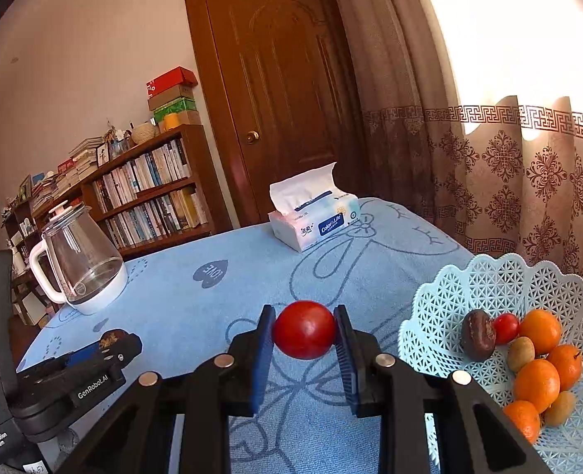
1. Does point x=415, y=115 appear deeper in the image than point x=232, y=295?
yes
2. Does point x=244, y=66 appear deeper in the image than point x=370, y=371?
yes
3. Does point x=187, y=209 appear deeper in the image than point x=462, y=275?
yes
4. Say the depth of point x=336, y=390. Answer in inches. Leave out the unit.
6.7
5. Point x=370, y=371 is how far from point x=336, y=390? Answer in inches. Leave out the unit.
5.0
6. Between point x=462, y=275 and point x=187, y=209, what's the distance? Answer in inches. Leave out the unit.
49.3
